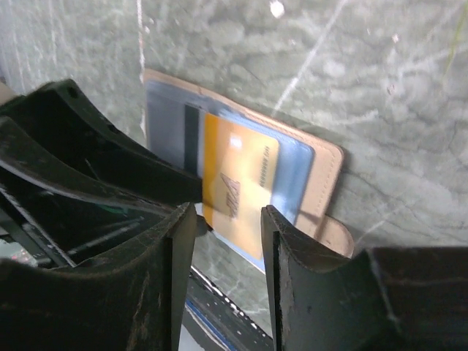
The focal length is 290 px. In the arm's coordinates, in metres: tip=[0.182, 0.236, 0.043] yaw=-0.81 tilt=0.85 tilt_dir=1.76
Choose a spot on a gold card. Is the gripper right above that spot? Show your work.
Gold card: pixel (241, 155)
Spot straight below the gripper: (265, 188)
Gap right in the image ≈ -0.019 m
Gap up in the image ≈ 0.015 m
Image right, in the arm's axes = (cos(yaw), sin(yaw)) = (cos(-0.81), sin(-0.81)) = (0.689, -0.724)
Image up, in the arm's axes = (-sin(yaw), cos(yaw)) = (0.724, 0.689)
Move = gap right × image right + gap up × image up = -0.019 × (0.689, -0.724) + 0.015 × (0.724, 0.689) = (-0.002, 0.024) m
Goal = tip + move = (0.182, 0.236) + (-0.002, 0.024) = (0.180, 0.260) m
Length of the move = √((-0.002)² + 0.024²) = 0.024 m
Lined up (within 0.02 m)? 0.024 ≥ 0.02, so no
